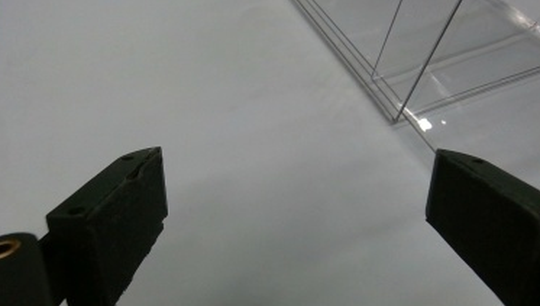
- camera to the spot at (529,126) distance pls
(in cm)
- around 18.1 cm
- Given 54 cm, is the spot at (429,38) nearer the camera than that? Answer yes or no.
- yes
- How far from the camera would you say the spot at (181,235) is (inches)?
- around 5.6 in
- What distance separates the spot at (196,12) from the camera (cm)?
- around 23.6 cm
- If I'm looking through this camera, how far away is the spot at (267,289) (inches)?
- around 5.1 in
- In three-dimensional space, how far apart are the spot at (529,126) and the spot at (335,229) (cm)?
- around 13.5 cm
